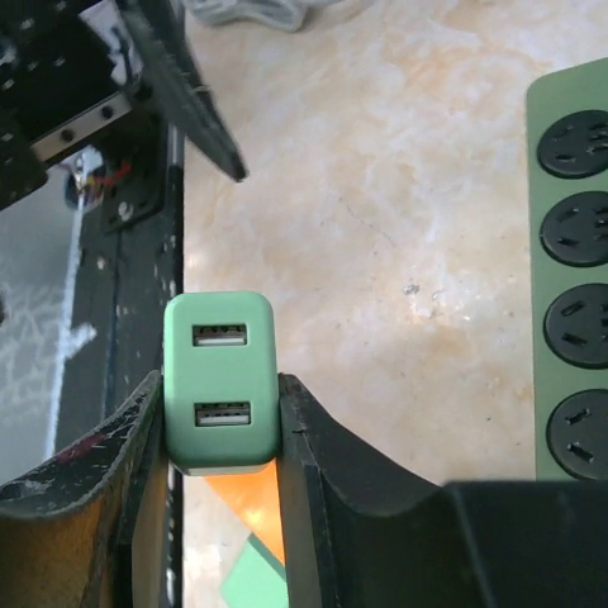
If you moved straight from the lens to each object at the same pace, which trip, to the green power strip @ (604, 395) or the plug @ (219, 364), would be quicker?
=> The plug.
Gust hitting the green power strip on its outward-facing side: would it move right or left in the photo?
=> Left.
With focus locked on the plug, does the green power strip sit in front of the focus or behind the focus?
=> Behind the focus.
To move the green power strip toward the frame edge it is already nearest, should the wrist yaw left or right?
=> Left.
